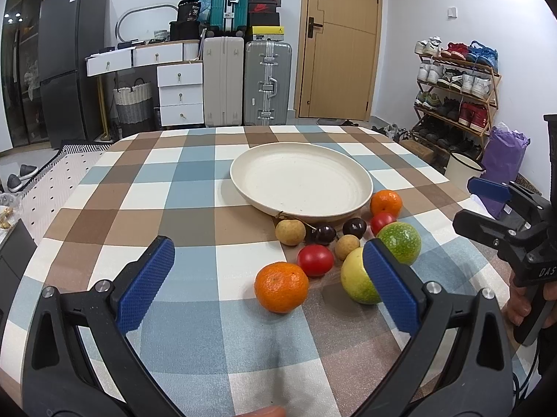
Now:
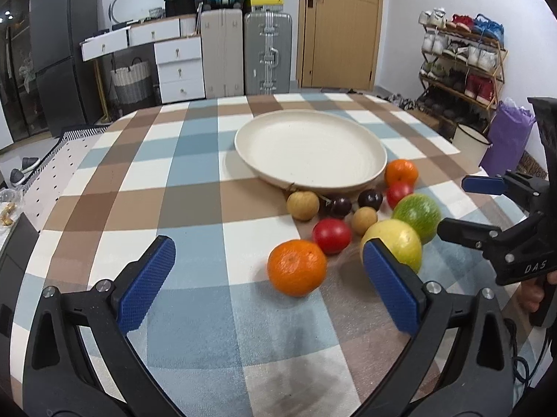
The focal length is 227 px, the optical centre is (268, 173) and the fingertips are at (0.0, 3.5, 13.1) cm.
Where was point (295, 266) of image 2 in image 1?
[278, 285]
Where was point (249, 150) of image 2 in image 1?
[243, 179]
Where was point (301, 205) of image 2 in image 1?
[288, 232]
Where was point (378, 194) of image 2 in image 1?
[361, 223]
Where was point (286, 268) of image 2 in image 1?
[270, 287]
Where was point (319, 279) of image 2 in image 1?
[300, 297]
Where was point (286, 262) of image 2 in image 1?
[271, 281]
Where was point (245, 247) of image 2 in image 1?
[235, 268]
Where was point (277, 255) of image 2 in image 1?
[263, 275]
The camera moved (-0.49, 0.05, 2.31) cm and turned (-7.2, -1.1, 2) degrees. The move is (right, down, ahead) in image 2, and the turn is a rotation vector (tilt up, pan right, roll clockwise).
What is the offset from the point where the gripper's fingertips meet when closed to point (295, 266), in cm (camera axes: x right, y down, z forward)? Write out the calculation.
Match in image 1: (278, 285)
Lens distortion: too large to triangulate
Depth ≈ 15.7 cm
Right of the camera ≈ 2.0 cm
Down from the camera ≈ 6.9 cm
From the fingertips = (right, down, depth) - fingertips = (2.0, 6.9, 15.7) - (0.0, 3.5, 13.1) = (2.0, 3.4, 2.6) cm
If I closed now, would that point be between the fingertips? no
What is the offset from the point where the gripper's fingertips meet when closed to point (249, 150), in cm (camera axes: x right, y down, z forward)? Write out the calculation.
Match in image 1: (243, 179)
Lens distortion: small
Without the rotation = (243, 179) rotated by (7.2, 1.1, -2) degrees = (247, 151)
Shift in x = 247 - 249 = -2 px, too small to triangulate
Depth ≈ 34.8 cm
Right of the camera = (x - centre x) * depth / focal length = (249 - 268) * 34.8 / 227 = -2.9 cm
Down from the camera = (y - centre y) * depth / focal length = (150 - 173) * 34.8 / 227 = -3.5 cm
From the fingertips = (right, down, depth) - fingertips = (-2.9, -3.5, 34.8) - (0.0, 3.5, 13.1) = (-2.9, -7.0, 21.7) cm
If I closed now, would that point be between the fingertips? no
